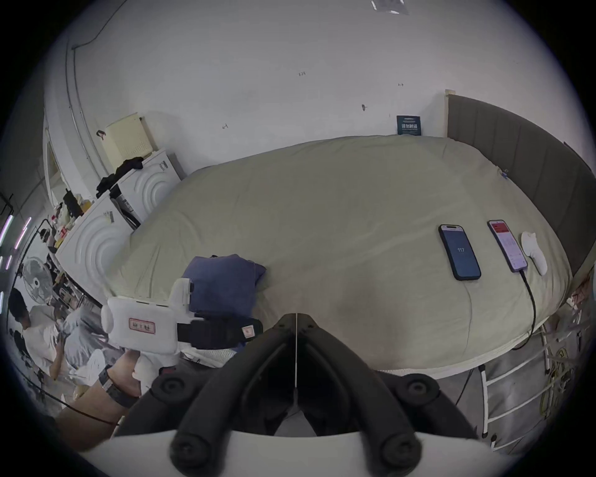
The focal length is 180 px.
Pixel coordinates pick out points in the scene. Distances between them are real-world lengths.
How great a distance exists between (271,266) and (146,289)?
446 mm

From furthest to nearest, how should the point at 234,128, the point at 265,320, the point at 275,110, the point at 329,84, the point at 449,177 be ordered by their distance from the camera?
the point at 234,128
the point at 275,110
the point at 329,84
the point at 449,177
the point at 265,320

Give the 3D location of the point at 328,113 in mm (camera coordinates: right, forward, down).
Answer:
(194, 936, -800)

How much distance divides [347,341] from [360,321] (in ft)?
0.131

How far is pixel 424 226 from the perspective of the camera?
1.147 feet

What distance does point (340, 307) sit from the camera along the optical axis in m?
0.282

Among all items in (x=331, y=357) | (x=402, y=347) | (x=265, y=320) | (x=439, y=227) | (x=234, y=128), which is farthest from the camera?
(x=234, y=128)

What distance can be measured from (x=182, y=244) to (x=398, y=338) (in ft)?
2.127

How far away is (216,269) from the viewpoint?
0.302 meters

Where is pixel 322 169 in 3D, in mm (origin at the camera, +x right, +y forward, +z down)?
(97, 651, -270)

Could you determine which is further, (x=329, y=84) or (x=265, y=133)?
(x=265, y=133)

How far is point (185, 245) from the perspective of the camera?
515mm

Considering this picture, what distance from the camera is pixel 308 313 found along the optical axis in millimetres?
289

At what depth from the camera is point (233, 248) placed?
1.464ft

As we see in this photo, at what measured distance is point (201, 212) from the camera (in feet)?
2.114

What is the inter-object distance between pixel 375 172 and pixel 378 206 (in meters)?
0.199

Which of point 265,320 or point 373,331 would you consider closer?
point 373,331

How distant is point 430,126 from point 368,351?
137.1 cm

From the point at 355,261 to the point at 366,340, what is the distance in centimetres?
15.6

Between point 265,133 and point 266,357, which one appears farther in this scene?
point 265,133

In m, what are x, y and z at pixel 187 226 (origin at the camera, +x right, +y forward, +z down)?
(-0.428, 0.598, -0.048)

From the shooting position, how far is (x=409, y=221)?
0.372 m

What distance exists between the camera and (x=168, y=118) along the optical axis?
0.997 metres
